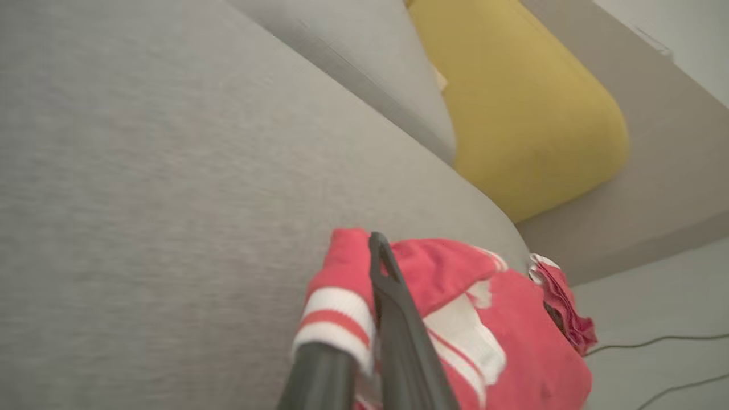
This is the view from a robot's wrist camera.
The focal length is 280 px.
Say which is nearer to the lens: pixel (270, 89) or pixel (52, 244). pixel (52, 244)
Let me check the distance from pixel (285, 266) to pixel (52, 244). (Unit: centimetres) Just the number. 9.0
Looking at this photo, would you say pixel (447, 136) is nearer to the camera than pixel (260, 140)? Return a boolean. False
Say the depth of pixel (285, 266). (Unit: centimetres) Just the number. 15.0
Give the depth of pixel (180, 324) relative to the camera. (Unit: centimetres) Just the number. 10.8
Depth to pixel (591, 253), please. (Unit: centimetres) Just the number. 73.5
